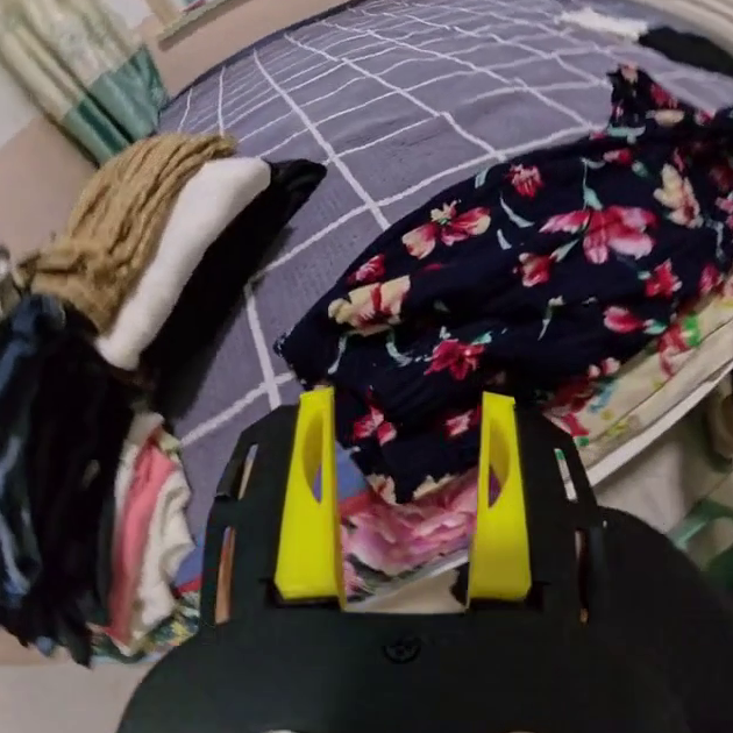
1. Can you tell how much farther the camera is from point 220,173 than from point 592,425? Answer in a sentence.
From the viewpoint, point 220,173 is farther than point 592,425 by approximately 8.6 cm.
2. how far away is point 172,591 from the camera in this shot
Answer in a sentence.
The distance between the lens and point 172,591 is 26.9 cm.
3. closer one? point 201,417 / point 166,486
Answer in a sentence.
Between point 201,417 and point 166,486, the one that comes first in depth is point 166,486.
